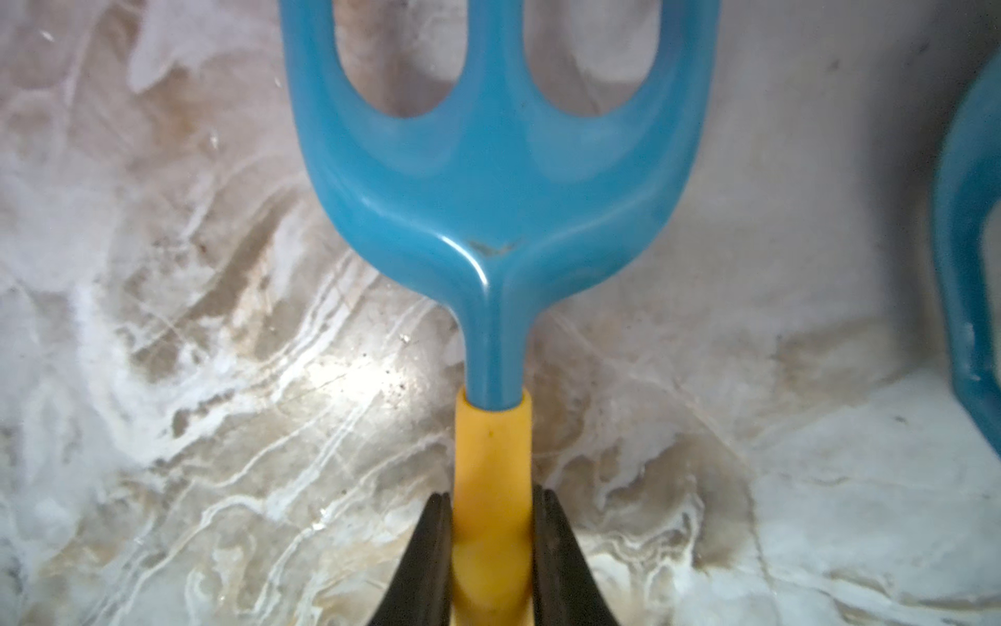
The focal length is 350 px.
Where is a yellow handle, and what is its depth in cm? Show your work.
Location: (491, 507)
Endpoints: (453, 508), (531, 509)
Size in the image = √((531 − 453)² + (509 − 508)²) = 78 px
Physical size ≈ 1.7 cm
Distance = focal length × physical size ÷ size in the image = 350 × 1.7 ÷ 78 = 7.6 cm
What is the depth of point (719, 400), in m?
0.092
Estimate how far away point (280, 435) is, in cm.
10.1
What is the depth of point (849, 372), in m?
0.088
